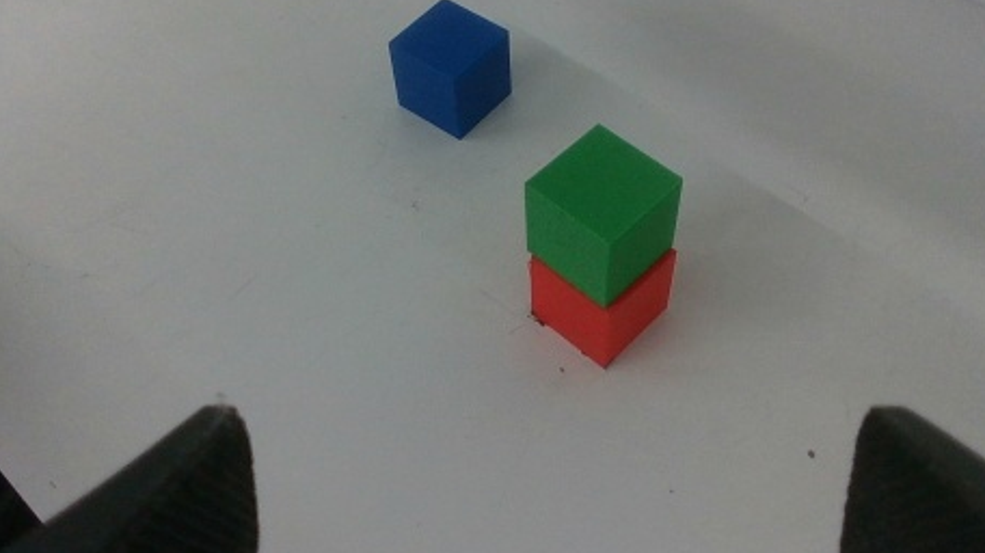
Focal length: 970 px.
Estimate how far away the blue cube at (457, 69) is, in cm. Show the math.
True size ≈ 7.3 cm
Edges: (398, 36), (503, 96)
Size in pixels = √((503 − 398)² + (96 − 36)²) = 121 px
Depth = focal length × true size / size in pixels = 970 × 7.3 / 121 = 58.5 cm
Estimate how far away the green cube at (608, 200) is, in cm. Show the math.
True size ≈ 6.6 cm
Edges: (556, 269), (644, 154)
Size in pixels = √((644 − 556)² + (269 − 154)²) = 145 px
Depth = focal length × true size / size in pixels = 970 × 6.6 / 145 = 44.2 cm
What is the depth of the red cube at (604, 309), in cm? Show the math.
True size ≈ 6.6 cm
Edges: (534, 314), (666, 306)
Size in pixels = √((666 − 534)² + (314 − 306)²) = 132 px
Depth = focal length × true size / size in pixels = 970 × 6.6 / 132 = 48.5 cm
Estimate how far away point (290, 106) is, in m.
0.60
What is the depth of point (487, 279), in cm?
51.9
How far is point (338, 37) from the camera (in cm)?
64.0
